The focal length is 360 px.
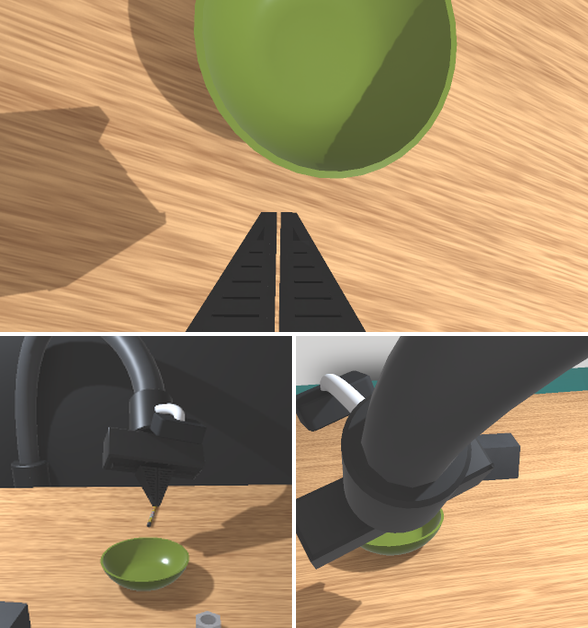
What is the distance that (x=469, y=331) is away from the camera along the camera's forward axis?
0.703 feet

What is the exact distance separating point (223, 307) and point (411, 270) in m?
0.150

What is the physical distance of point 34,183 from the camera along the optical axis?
0.150 metres

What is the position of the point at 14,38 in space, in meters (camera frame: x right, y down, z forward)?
(-0.112, -0.051, 0.145)

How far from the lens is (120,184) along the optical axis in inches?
6.26

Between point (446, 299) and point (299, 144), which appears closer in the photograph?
point (299, 144)

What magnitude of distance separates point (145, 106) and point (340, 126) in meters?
0.090

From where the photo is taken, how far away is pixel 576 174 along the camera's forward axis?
228mm

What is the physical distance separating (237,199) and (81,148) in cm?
7.0

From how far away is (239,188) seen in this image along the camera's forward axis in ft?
0.567

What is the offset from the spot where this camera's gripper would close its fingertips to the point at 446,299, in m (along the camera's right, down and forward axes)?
(0.093, 0.063, 0.106)

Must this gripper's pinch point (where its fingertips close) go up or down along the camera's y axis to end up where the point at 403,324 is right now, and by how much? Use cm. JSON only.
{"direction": "down", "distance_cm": 7.4}

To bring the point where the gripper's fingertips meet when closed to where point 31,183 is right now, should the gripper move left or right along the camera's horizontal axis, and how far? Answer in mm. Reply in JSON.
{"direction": "left", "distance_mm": 105}

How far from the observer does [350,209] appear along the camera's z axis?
0.619ft

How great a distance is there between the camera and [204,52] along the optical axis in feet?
0.439

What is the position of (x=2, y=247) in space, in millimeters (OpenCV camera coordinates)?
(-120, 34, 149)

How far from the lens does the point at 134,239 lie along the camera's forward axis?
0.532ft

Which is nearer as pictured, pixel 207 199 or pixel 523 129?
pixel 207 199

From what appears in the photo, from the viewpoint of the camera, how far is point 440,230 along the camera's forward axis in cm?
20.4

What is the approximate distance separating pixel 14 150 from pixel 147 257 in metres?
0.069

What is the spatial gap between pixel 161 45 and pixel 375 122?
0.104 meters

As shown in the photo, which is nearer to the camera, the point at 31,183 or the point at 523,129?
the point at 31,183

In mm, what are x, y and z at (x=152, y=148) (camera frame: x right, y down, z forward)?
(-63, -8, 161)

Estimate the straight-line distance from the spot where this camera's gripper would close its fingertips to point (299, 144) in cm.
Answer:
6.5

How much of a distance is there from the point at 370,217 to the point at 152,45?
13.5cm
